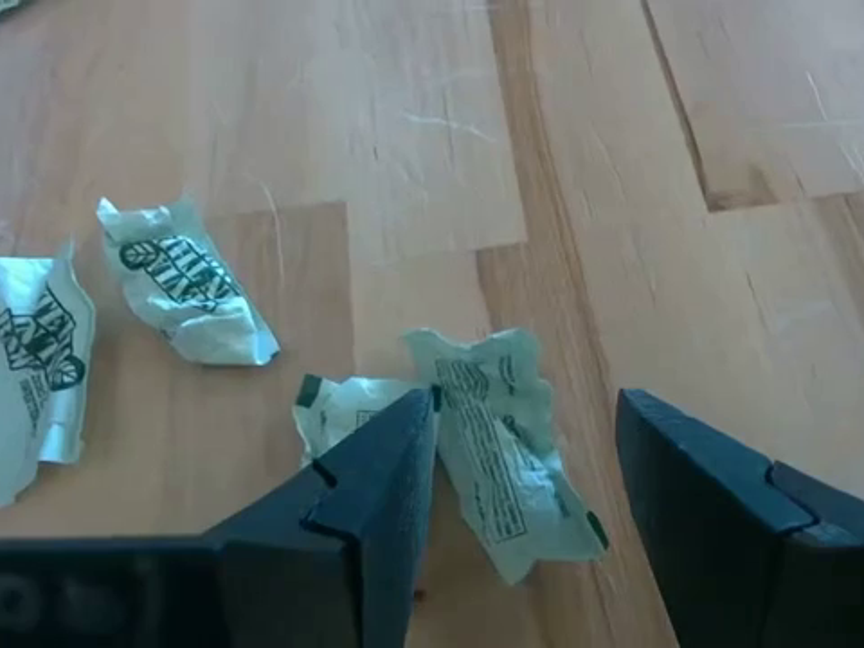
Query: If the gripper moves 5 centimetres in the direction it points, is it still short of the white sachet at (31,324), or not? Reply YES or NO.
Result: NO
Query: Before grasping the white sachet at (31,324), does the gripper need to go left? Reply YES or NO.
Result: YES
